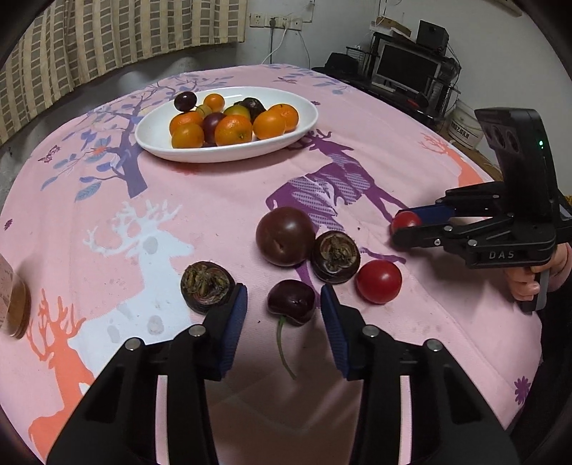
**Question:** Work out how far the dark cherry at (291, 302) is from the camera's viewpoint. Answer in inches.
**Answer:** 5 inches

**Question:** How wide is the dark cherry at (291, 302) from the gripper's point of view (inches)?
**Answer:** 1 inch

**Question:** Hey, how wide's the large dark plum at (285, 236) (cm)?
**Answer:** 4 centimeters

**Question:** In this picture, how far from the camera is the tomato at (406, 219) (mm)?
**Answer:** 169 millimeters

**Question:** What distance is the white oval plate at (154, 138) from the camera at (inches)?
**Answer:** 9 inches

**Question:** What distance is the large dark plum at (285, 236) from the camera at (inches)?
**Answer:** 5 inches

